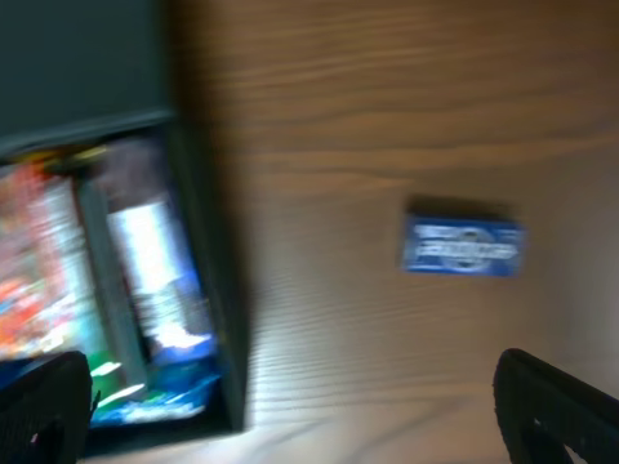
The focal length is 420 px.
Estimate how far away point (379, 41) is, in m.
0.268
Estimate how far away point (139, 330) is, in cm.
22.4
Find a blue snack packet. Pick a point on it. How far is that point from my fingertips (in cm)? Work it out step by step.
Where the fingertips would meet: pixel (286, 383), depth: about 9.5 cm
Blue snack packet: pixel (453, 245), depth: about 27.9 cm
Forward = object depth - fingertip depth = 27.9 - 9.5 = 18.4 cm
Right of the fingertips: about 11.1 cm
Down from the fingertips: about -2.5 cm
Straight-line distance = sqrt(forward^2 + right^2 + down^2) = sqrt(18.4^2 + 11.1^2 + (-2.5)^2) = 21.6 cm
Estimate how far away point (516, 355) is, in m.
0.088
